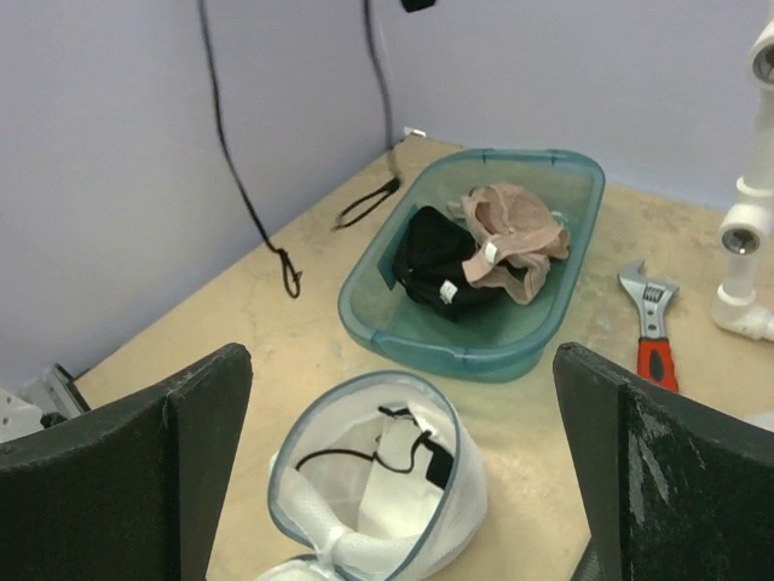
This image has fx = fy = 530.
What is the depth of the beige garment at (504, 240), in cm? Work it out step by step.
Actual size ≈ 13.4 cm
Edges: (460, 205), (546, 274)
Size in pixels = √((546 - 460)² + (274 - 205)²) = 110 px
Distance from the camera = focal length × actual size / size in pixels = 530 × 13.4 / 110 = 64.6 cm
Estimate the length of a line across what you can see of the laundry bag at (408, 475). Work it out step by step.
Actual size ≈ 16.9 cm
Edges: (270, 475), (485, 475)
Size in pixels = 485 - 270 = 215 px
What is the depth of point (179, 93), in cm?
73.6
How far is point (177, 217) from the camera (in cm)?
79.7
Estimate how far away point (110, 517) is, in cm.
7.9
